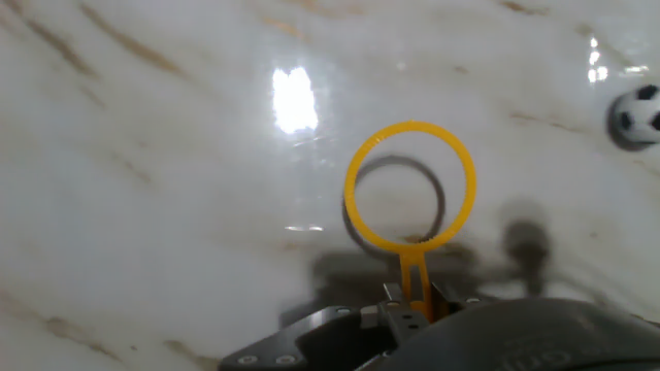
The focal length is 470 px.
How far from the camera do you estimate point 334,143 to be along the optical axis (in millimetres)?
271

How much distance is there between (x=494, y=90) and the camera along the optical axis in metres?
0.27

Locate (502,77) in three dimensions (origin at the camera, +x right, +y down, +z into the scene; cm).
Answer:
(9.7, -6.4, 27.4)

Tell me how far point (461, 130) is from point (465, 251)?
72mm

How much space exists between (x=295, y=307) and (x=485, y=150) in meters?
0.14

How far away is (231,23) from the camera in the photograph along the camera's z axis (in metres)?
0.27

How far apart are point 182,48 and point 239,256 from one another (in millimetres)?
123

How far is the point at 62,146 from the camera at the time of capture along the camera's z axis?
0.27 meters

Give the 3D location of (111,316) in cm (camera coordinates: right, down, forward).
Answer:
(-12.9, 7.5, 27.0)

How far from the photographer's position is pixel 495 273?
0.28 m

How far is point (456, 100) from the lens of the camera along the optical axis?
0.897 ft

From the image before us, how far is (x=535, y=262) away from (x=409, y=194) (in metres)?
0.09

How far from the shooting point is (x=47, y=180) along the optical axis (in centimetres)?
26.6

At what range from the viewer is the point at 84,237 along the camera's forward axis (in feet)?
0.88

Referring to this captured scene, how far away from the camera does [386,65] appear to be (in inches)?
10.68

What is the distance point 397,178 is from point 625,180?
0.14 meters

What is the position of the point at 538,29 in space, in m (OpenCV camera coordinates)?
(0.118, -0.092, 0.274)
